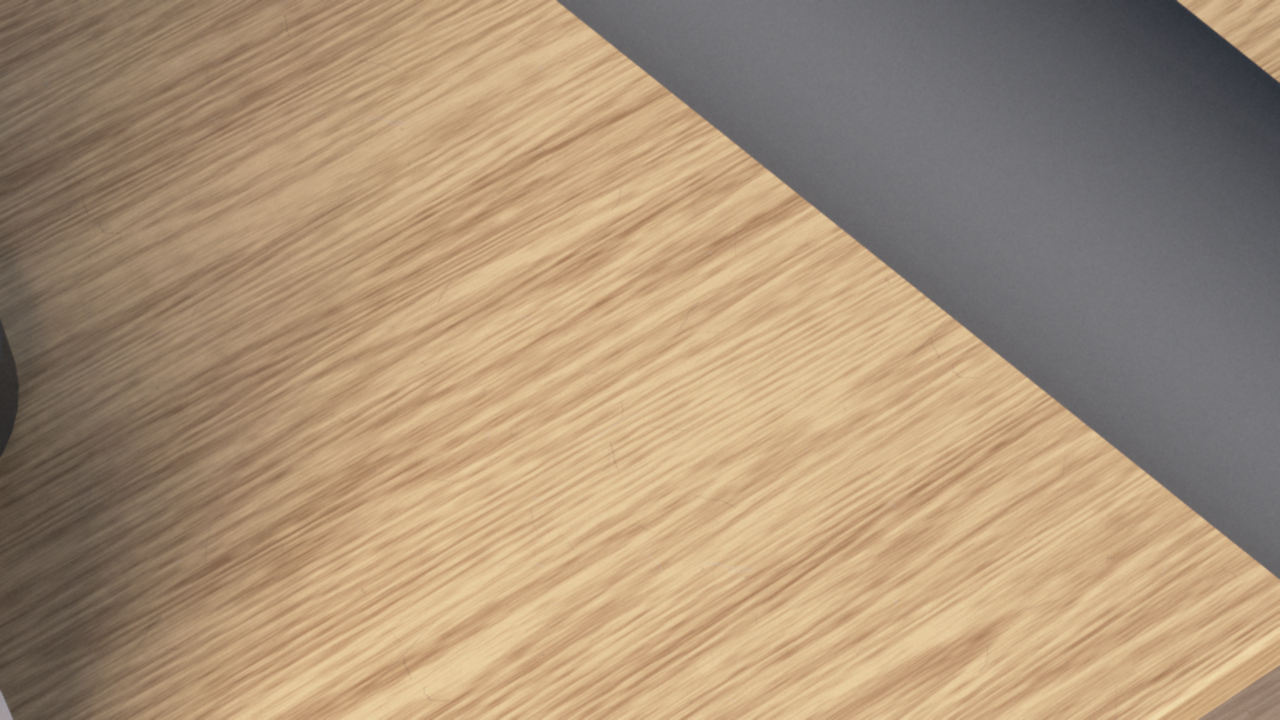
### Order the spot at [1203, 165] and the spot at [0, 91] by distance to the camera: which is closest?
The spot at [1203, 165]

### Which is closer: the spot at [1206, 429], the spot at [0, 439]?
The spot at [1206, 429]

### Tell me if the spot at [1093, 632] is nearer to the camera than 1.4 m. Write 1 for yes and 0 for no.
1

### How far away from the viewer does the spot at [275, 64] sit, in m?
Roughly 0.934 m

### how far away is the spot at [2, 335] from the camera in this shot
(in m)
Roughly 0.851 m

